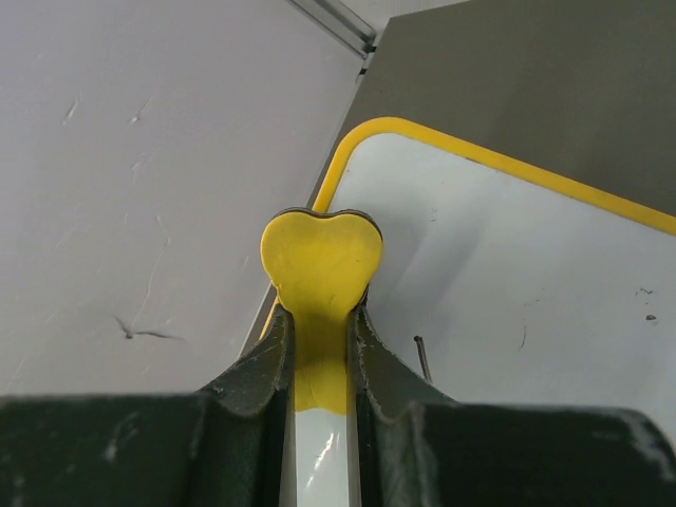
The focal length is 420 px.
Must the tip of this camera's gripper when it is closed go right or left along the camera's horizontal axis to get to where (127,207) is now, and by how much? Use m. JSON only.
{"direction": "left", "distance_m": 0.240}

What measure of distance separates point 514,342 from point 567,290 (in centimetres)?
2.6

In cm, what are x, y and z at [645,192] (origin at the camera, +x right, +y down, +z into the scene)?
(17.1, -3.6, 22.7)

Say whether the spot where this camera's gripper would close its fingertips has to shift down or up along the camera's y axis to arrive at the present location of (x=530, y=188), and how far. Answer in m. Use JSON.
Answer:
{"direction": "up", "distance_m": 0.045}

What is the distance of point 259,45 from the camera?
0.49 metres

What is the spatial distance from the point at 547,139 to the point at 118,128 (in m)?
0.42

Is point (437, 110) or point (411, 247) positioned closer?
point (411, 247)

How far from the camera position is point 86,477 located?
0.03 metres

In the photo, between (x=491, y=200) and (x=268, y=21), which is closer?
(x=491, y=200)

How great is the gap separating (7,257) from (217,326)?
9.98 inches

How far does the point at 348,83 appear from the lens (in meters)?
0.56

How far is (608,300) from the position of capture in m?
0.14

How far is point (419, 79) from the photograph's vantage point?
404 mm

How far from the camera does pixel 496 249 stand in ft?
0.50

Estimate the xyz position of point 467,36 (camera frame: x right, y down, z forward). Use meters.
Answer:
(0.117, -0.199, 0.370)

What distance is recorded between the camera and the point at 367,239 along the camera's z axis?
0.13 meters

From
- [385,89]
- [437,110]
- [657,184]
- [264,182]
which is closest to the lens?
[657,184]

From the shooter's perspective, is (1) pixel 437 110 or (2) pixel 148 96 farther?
(2) pixel 148 96

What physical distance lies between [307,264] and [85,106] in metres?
0.42

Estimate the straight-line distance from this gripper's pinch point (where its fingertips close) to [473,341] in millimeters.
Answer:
56

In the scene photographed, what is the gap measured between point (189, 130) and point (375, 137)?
1.273 feet

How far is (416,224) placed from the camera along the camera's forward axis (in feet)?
0.51

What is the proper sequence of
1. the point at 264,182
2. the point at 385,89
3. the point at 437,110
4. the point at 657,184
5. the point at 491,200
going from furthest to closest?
the point at 264,182, the point at 385,89, the point at 437,110, the point at 657,184, the point at 491,200

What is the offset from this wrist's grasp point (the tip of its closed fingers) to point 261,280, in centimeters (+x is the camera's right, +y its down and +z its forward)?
(-10.5, 1.3, 44.2)

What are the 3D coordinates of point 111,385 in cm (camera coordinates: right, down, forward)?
(-29.8, 16.8, 53.9)

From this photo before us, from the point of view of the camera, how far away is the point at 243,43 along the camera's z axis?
478mm
